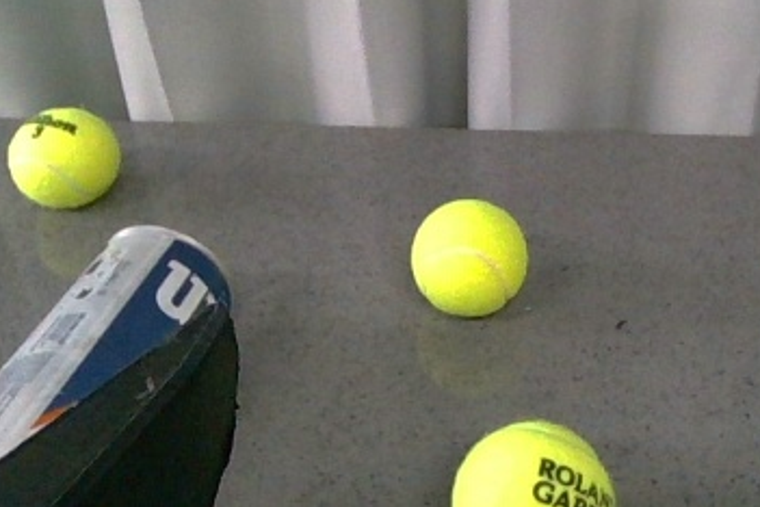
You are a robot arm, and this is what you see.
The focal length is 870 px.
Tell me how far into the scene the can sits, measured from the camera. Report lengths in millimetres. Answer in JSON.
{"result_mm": 417}

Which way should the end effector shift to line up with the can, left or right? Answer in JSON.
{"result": "left"}

